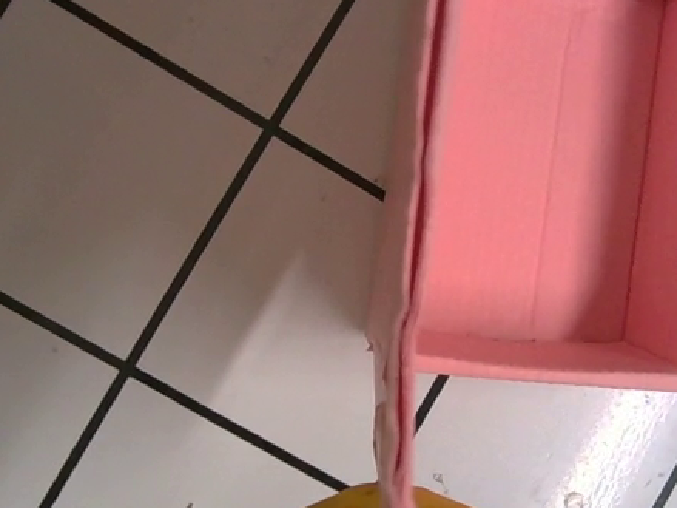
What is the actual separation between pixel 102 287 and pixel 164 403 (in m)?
0.05

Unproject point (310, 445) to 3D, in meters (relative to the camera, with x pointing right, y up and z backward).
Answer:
(-0.010, -0.070, -0.219)

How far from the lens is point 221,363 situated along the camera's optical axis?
219mm

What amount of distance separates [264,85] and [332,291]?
0.08 metres

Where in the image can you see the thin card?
(410,309)

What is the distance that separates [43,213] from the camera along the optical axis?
0.722 feet

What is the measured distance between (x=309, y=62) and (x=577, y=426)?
168mm

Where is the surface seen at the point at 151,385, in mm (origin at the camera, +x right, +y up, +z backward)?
(-66, -47, -218)

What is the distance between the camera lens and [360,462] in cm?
21.9

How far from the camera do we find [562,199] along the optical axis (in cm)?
22.1

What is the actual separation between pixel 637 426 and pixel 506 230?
0.09 metres

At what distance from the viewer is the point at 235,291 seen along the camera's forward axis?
0.22 meters

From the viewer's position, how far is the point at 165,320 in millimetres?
220

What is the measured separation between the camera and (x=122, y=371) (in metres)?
0.22

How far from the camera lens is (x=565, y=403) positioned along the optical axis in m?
0.22
